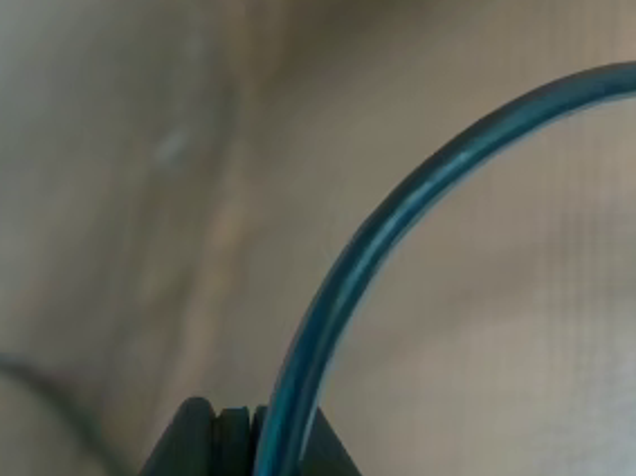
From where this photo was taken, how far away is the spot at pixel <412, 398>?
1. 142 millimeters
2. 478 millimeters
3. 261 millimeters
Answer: 3
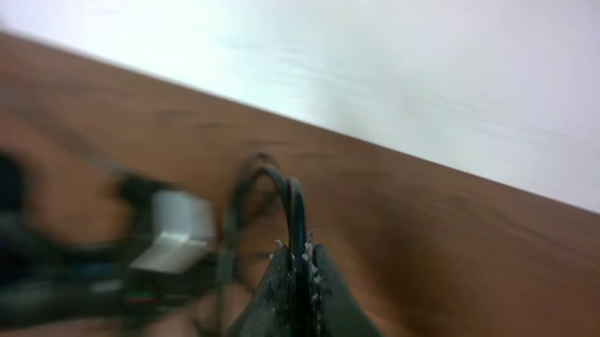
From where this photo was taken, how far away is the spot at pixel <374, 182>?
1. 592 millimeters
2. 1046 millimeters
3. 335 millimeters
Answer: 1
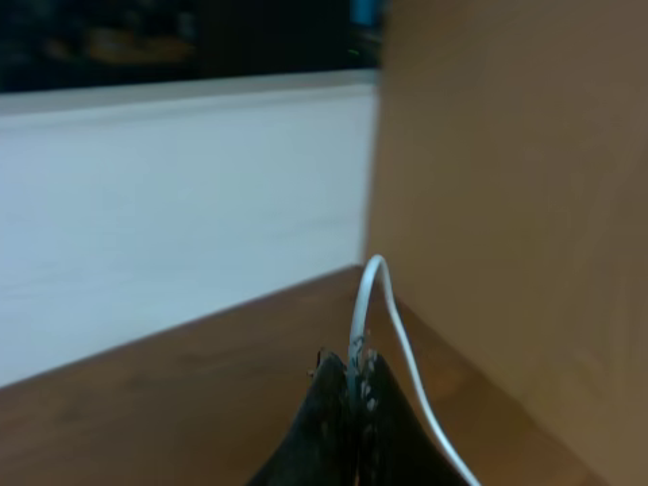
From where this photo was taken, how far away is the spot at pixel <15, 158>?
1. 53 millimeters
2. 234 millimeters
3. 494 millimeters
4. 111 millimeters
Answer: 3
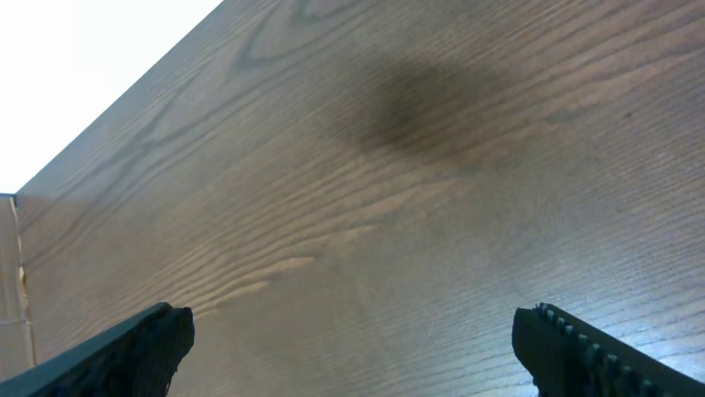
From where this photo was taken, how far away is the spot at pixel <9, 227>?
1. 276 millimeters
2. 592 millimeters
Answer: 2
